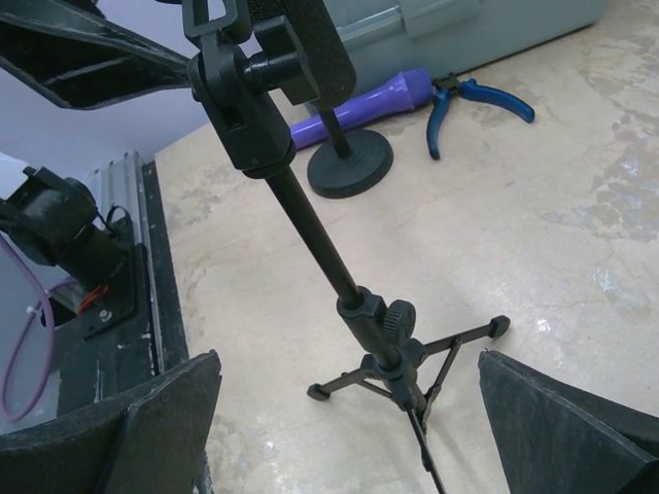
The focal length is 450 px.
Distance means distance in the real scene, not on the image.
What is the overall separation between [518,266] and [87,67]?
0.34 metres

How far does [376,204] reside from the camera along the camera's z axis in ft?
1.64

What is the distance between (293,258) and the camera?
494 millimetres

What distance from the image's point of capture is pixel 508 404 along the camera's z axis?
116 mm

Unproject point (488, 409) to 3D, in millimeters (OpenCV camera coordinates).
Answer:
(48, 49, 132)

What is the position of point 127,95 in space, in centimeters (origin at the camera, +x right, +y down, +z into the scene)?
(-10.6, -7.9, 24.0)

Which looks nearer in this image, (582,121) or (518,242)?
(518,242)

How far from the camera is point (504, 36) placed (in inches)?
21.71

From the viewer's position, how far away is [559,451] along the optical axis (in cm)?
8.7

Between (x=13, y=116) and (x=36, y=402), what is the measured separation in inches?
18.58

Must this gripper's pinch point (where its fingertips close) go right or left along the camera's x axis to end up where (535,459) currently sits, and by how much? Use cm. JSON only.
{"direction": "right", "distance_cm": 4.1}

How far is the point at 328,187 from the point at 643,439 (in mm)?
473

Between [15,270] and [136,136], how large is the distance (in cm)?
28.4

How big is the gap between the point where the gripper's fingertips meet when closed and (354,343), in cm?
25.5

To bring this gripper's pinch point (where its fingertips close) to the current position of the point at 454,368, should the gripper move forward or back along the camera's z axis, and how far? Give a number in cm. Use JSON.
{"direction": "forward", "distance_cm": 20.0}

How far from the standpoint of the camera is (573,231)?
38.1cm

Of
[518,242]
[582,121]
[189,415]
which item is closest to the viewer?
[189,415]

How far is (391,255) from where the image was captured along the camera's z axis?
1.454 ft

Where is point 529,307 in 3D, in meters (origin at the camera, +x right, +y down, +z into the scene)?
(0.163, 0.049, 0.353)

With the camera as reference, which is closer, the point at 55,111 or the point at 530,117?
the point at 530,117

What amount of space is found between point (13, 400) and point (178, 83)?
1.526ft

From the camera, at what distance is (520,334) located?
0.34m

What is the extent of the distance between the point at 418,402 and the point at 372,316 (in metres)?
0.11

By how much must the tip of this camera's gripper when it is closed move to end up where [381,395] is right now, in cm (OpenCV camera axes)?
(3.6, 8.2, 21.0)

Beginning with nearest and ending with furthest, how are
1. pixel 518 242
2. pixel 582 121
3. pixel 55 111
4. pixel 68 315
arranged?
pixel 518 242 → pixel 582 121 → pixel 68 315 → pixel 55 111

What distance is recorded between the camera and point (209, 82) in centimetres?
12.9

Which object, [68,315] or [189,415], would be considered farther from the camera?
[68,315]
